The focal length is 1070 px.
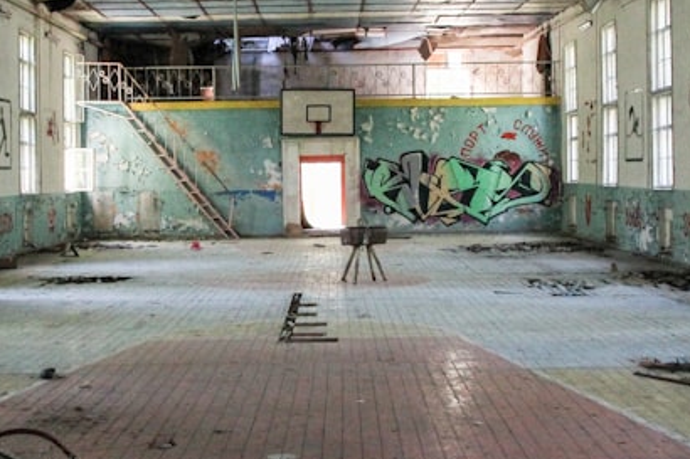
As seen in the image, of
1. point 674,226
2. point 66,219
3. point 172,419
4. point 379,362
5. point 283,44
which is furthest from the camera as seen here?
point 283,44

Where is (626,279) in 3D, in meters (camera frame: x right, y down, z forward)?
(4.11, 0.73, 15.63)

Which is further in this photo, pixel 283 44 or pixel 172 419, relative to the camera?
pixel 283 44

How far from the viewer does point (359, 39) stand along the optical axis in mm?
28896

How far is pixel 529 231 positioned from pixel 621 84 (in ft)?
22.8

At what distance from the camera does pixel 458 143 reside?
88.8 ft

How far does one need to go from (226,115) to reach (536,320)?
1646 centimetres

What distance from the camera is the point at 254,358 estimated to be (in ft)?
30.1

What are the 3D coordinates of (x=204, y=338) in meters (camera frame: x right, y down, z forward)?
(-1.37, 1.06, 10.35)

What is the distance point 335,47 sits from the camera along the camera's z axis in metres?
29.3

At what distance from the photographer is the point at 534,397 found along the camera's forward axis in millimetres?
7605

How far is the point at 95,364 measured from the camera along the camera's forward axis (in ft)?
29.7

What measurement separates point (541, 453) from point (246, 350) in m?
4.06

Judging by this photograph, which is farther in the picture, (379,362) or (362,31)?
(362,31)

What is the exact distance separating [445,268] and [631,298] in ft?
15.3

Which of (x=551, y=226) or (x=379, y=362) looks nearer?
(x=379, y=362)

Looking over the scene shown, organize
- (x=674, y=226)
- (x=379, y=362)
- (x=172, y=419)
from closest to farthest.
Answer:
(x=172, y=419) < (x=379, y=362) < (x=674, y=226)

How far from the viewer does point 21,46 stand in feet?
69.8

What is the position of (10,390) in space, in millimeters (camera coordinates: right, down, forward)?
(-2497, 1203, 7959)

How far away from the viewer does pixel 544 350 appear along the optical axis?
957cm

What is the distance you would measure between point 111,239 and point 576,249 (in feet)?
36.5

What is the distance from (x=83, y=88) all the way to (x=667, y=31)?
1445cm

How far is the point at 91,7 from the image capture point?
23.2 meters
